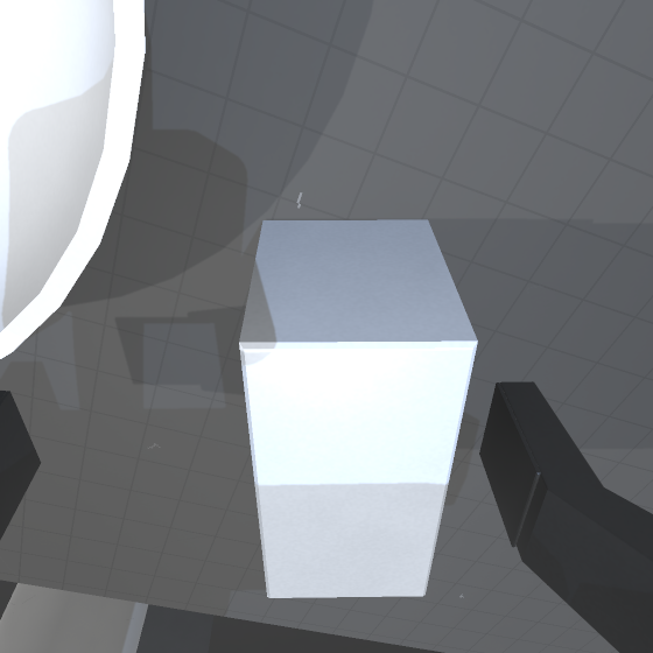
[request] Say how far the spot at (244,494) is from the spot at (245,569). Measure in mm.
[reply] 37 millimeters
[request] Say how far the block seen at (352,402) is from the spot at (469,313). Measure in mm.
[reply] 50 millimeters
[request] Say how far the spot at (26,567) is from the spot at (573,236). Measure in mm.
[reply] 181 millimeters
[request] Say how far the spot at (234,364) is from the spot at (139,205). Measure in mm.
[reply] 41 millimeters
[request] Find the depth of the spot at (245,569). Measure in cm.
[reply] 17.1 centimeters
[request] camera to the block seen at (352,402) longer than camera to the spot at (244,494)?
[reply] No
